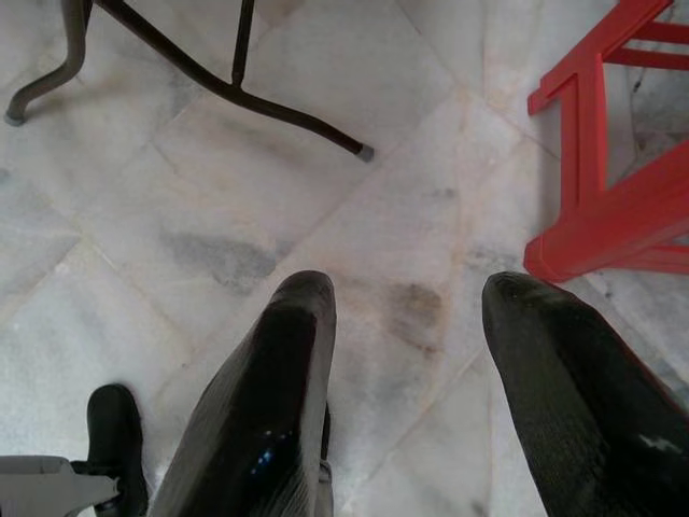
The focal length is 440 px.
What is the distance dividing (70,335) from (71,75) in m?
0.393

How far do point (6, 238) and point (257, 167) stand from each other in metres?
0.433

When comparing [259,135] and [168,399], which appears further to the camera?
[259,135]

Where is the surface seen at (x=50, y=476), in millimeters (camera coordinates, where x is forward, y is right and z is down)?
(449, -306, 229)

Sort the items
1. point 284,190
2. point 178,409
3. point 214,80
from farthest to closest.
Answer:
point 284,190
point 178,409
point 214,80

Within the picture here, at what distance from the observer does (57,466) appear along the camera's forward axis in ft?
1.542

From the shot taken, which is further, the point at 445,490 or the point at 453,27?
the point at 453,27

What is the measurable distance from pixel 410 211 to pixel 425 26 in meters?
0.365

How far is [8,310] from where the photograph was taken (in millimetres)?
694

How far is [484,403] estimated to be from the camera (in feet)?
2.169

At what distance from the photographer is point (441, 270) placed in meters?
0.702

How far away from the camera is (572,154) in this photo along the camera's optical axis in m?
0.618

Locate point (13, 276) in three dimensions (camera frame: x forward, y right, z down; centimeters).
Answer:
(70.5, -54.2, 3.3)

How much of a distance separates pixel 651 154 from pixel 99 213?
3.104 feet

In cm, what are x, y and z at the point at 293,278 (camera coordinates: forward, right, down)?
(9.3, -1.1, 0.5)

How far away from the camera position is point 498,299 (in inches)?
3.63

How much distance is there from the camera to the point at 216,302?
0.689 m

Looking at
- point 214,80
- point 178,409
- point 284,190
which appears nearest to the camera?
point 214,80

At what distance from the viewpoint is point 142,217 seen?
0.722 metres

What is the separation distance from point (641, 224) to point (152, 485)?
734 millimetres

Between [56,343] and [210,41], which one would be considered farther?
[210,41]

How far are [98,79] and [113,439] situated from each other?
61.9cm

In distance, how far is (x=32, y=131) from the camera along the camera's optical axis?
29.99 inches
